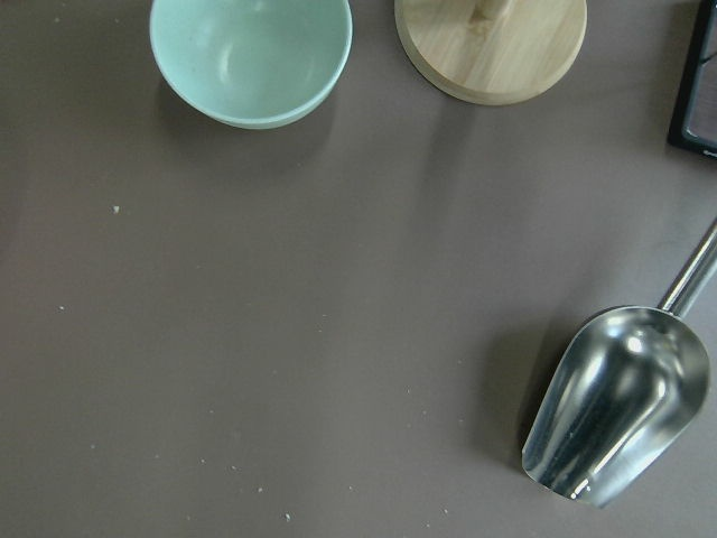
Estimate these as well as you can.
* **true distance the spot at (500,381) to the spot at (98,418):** 29 cm
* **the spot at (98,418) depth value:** 37 cm
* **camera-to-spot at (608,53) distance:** 41 cm
